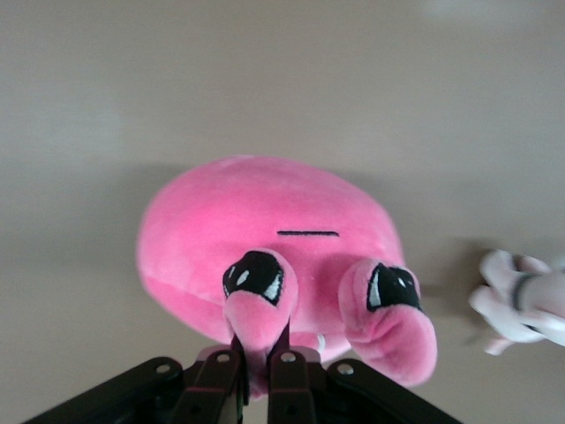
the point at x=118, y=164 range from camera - 15 inches
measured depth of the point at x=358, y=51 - 16 inches
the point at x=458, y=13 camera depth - 16 inches
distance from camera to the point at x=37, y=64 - 14 inches
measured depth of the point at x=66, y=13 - 14 inches
